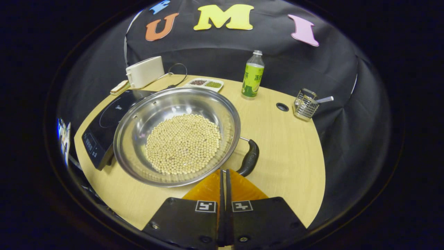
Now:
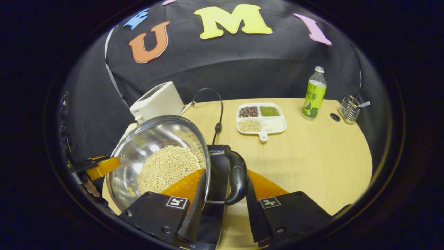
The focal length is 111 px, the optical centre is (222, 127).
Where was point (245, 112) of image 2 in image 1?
[195, 82]
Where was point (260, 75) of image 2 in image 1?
[229, 62]
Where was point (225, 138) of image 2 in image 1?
hidden
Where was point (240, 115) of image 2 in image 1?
[190, 83]
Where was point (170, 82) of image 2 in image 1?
[159, 56]
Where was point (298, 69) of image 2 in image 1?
[268, 62]
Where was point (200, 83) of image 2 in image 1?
[183, 61]
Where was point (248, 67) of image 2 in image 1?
[221, 54]
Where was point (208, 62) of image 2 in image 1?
[193, 47]
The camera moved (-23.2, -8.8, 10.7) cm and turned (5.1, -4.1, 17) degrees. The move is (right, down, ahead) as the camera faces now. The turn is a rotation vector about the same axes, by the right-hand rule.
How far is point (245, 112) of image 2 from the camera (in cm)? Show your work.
In image 1: (195, 82)
Lens distortion: too large to triangulate
Depth ~ 38.7 cm
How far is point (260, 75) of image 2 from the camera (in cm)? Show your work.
In image 1: (229, 62)
Lens distortion: too large to triangulate
Depth ~ 48.1 cm
